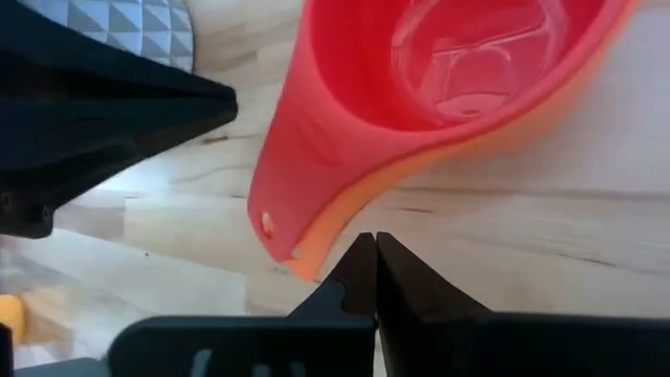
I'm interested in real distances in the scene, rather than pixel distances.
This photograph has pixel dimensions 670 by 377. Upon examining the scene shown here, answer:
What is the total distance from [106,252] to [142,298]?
7.0 centimetres

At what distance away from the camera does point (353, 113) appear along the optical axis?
99mm

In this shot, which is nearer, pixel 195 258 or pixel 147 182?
pixel 195 258

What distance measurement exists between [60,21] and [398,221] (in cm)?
19.5

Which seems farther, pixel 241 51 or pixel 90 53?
pixel 241 51

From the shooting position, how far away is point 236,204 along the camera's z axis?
20.6 cm

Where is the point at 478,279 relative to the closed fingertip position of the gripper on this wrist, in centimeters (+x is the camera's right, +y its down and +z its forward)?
(4.3, 1.5, 2.1)

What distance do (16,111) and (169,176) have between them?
0.515 ft

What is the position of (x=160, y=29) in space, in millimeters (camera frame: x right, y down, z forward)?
(-113, -102, 212)

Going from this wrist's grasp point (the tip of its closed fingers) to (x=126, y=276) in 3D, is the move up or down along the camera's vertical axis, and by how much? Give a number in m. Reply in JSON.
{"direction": "down", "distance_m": 0.051}

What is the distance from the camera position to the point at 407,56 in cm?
13.6

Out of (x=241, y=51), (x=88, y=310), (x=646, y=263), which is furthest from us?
(x=88, y=310)

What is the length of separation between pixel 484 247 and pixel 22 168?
15.1 cm

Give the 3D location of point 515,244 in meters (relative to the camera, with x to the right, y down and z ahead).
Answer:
(0.065, 0.019, 0.124)

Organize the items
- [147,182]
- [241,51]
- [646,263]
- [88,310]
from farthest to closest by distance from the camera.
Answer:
[88,310]
[147,182]
[241,51]
[646,263]

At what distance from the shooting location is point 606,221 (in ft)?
0.36

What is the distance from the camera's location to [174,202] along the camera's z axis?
242mm

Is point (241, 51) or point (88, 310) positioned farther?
point (88, 310)

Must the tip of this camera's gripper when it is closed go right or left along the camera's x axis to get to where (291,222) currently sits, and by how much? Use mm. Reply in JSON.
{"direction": "left", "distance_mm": 27}

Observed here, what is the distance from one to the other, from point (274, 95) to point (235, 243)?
3.57 inches

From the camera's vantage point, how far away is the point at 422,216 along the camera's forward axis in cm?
14.3

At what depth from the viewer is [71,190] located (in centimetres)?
12.5

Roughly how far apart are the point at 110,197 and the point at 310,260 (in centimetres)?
25.7

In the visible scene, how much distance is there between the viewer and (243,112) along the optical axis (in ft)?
0.68

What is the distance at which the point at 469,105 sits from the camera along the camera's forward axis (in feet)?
0.42

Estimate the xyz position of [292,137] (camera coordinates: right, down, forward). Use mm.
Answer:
(-15, -18, 110)

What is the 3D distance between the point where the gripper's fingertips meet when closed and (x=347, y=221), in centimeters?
1.3
